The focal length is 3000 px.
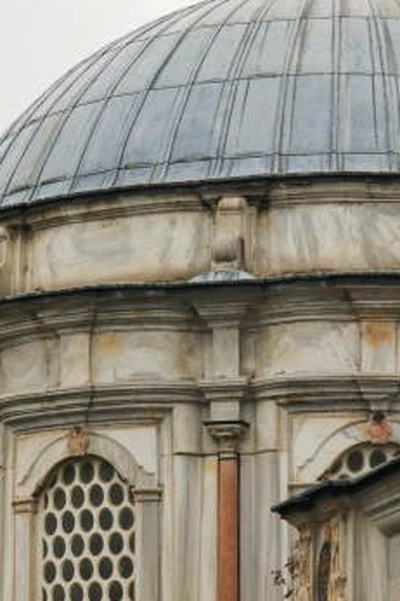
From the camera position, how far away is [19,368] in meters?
38.3

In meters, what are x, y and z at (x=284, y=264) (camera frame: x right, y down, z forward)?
(1.06, -0.45, 37.41)

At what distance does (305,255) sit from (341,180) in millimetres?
1033

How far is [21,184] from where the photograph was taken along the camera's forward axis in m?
40.6

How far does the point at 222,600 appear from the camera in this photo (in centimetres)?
3633

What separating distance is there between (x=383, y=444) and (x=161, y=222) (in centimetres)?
413

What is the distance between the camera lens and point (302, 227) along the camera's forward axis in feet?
123

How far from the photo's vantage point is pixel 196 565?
36663 millimetres

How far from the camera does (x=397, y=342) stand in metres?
36.7

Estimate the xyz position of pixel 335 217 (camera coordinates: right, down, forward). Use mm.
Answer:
(1686, -1038, 37405)

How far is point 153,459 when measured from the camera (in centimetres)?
3698

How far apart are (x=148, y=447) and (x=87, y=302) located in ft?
6.46

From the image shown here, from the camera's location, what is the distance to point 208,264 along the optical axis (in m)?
37.6

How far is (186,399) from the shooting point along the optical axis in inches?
1458

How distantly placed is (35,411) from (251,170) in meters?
4.20

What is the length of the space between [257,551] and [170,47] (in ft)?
26.6

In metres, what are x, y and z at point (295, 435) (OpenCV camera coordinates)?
(1.16, 1.65, 36.70)

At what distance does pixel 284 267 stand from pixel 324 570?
1053cm
